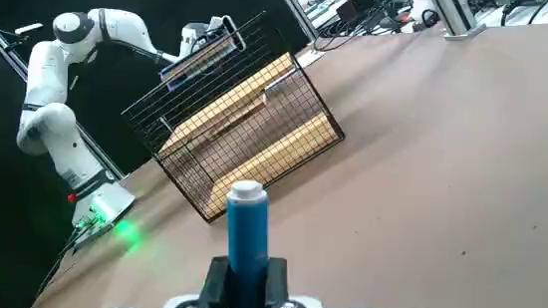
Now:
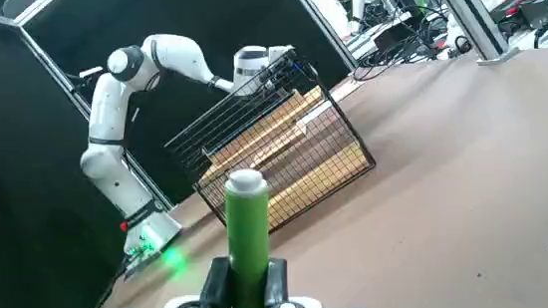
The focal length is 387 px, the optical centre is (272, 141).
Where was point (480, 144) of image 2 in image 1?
[454, 119]
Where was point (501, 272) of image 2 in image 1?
[487, 250]
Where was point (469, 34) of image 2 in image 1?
[439, 7]
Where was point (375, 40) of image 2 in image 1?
[337, 10]
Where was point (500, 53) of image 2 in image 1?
[468, 28]
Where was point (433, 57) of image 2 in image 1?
[397, 30]
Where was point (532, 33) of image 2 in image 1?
[499, 10]
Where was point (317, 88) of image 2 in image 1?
[287, 56]
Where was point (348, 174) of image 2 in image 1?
[316, 147]
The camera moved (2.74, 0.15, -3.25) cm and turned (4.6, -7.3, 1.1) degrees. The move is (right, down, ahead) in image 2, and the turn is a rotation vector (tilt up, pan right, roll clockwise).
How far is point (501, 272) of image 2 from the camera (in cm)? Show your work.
In image 1: (487, 250)
Lens distortion: small
Without the rotation = (487, 250) rotated by (-4.6, 7.3, -1.1) degrees = (567, 290)
Shift in x = 567 − 501 = 66 px
Pixels from centre = 567 − 272 = 295 px
Depth = (focal length × move right − pixels from centre × move ahead) ÷ shift = (387 × 2.74 − 295 × (-3.25)) ÷ 66 = (1060.38 − (-958.75)) ÷ 66 = 2019.13 ÷ 66 = 30.6 cm
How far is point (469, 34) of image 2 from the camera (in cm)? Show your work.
In image 1: (439, 7)
Lens distortion: small
Without the rotation = (439, 7) rotated by (-4.6, 7.3, -1.1) degrees = (493, 30)
Shift in x = 493 − 469 = 24 px
Pixels from centre = 493 − 272 = 221 px
Depth = (focal length × move right − pixels from centre × move ahead) ÷ shift = (387 × 2.74 − 221 × (-3.25)) ÷ 24 = (1060.38 − (-718.25)) ÷ 24 = 1778.63 ÷ 24 = 74.1 cm
